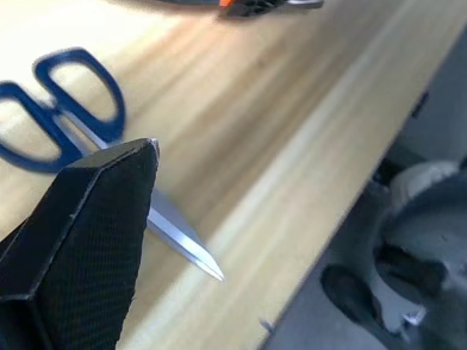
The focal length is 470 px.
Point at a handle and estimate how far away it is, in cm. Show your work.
Pixel: (2, 92)
Endpoints: (0, 156), (48, 108)
Apparent size = sqrt((48 - 0)^2 + (156 - 108)^2) = 68 px
True size ≈ 3.8 cm
Depth = focal length * true size / apparent size = 470 * 3.8 / 68 = 26.3 cm
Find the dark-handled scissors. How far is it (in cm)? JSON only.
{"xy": [166, 220], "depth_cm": 25.3}
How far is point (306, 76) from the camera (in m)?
0.332
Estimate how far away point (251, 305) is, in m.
0.241
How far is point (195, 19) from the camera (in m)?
0.348
